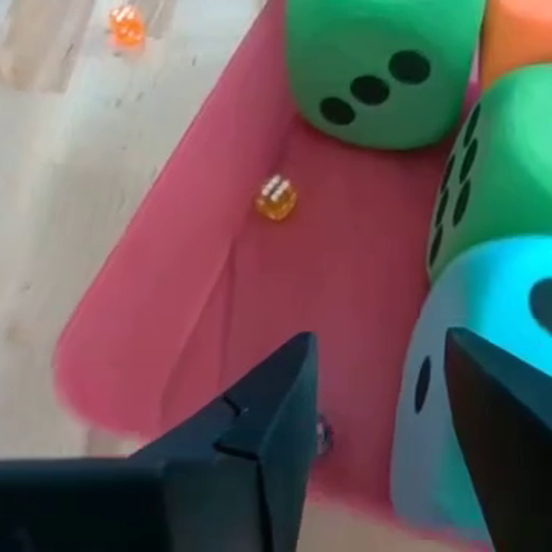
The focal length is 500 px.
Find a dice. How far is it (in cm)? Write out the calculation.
Location: (382, 52)
Edges: (290, 75), (469, 75)
Apparent size = 469 − 290 = 179 px
Real size ≈ 7.5 cm
Distance from the camera = focal length × real size ÷ apparent size = 500 × 7.5 ÷ 179 = 20.9 cm
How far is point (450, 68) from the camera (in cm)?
19.6
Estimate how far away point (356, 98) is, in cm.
21.8
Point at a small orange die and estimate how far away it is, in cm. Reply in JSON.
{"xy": [123, 25], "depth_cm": 26.5}
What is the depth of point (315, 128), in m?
0.254
